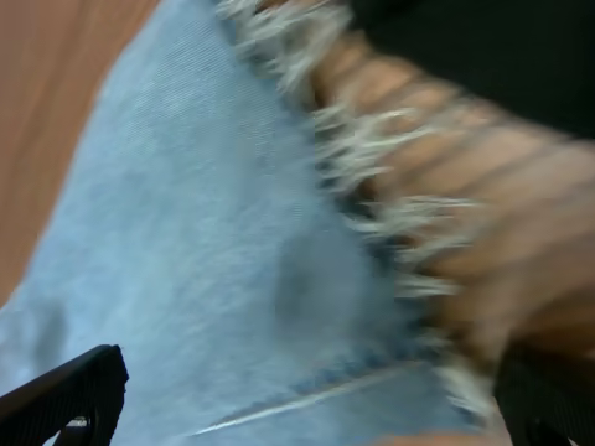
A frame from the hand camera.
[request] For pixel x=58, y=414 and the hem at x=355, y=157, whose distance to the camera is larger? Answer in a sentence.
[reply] Seen from the camera, of pixel x=58, y=414 and the hem at x=355, y=157 the further one is the hem at x=355, y=157.
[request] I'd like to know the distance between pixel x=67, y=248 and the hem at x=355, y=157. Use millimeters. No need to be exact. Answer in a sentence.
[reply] Going straight from pixel x=67, y=248 to the hem at x=355, y=157 covers 233mm.
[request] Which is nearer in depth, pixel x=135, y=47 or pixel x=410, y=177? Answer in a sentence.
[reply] Between pixel x=135, y=47 and pixel x=410, y=177, the one closer to the camera is pixel x=410, y=177.
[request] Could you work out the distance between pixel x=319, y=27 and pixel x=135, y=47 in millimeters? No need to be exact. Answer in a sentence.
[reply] Pixel x=319, y=27 and pixel x=135, y=47 are 91mm apart.
